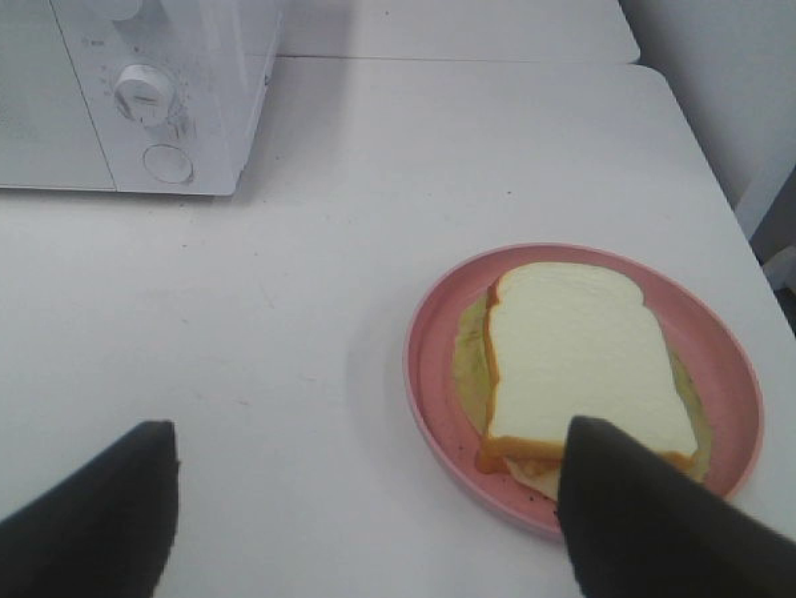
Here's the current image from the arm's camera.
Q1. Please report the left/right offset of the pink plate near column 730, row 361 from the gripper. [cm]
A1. Around 22.3 cm to the right.

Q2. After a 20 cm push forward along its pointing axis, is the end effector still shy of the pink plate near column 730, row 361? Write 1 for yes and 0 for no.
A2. 1

